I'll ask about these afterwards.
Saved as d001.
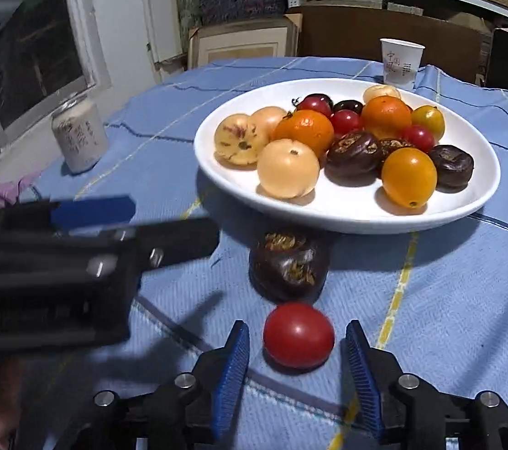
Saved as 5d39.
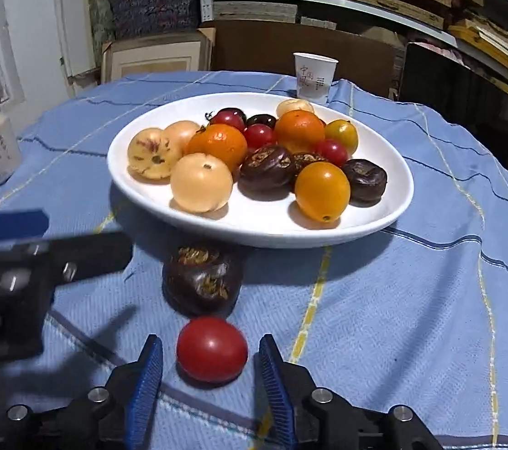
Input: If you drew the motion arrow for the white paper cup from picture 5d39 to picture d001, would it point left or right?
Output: right
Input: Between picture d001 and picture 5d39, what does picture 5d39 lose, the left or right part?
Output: left
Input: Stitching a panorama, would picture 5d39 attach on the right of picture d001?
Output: yes
